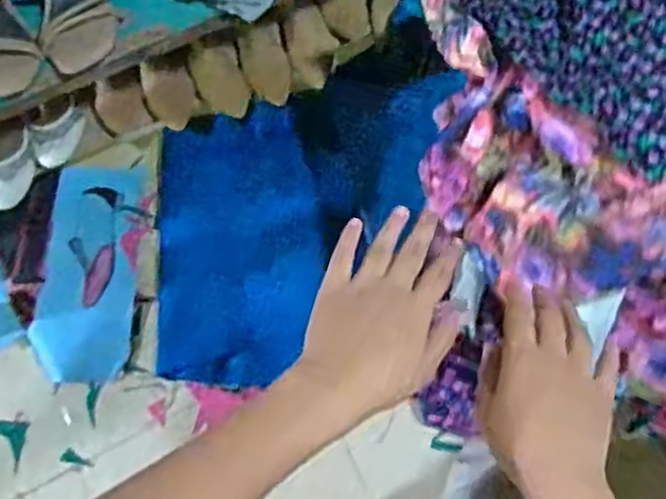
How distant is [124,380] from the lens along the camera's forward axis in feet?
4.365

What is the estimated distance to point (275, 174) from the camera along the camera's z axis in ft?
4.392

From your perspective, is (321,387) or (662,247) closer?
(321,387)

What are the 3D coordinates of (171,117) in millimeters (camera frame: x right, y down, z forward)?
(-274, -232, 1277)

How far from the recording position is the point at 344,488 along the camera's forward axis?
1238 millimetres

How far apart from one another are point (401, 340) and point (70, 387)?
1.015 m

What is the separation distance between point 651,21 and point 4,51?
0.669 m

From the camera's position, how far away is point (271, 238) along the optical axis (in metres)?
1.320

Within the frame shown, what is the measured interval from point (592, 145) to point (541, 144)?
5.9 cm

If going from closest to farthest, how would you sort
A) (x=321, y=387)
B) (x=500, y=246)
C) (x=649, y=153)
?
(x=321, y=387)
(x=649, y=153)
(x=500, y=246)

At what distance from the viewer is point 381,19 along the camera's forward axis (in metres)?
1.201

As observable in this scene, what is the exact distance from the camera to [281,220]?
1.319m

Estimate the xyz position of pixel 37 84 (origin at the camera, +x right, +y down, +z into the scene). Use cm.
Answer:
(-33.1, -19.0, 84.2)

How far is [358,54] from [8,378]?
0.799 m

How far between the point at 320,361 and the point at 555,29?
1.543ft

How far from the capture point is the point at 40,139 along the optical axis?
1181 mm

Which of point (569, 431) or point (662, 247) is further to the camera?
point (662, 247)

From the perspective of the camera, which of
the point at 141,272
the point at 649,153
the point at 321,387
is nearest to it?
the point at 321,387

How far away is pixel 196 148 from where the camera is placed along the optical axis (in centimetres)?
138.5

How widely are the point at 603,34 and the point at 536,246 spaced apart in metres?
0.220

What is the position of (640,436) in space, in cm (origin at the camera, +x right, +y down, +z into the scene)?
(48.0, 28.3, 118.7)

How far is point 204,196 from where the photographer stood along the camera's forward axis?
138.5cm
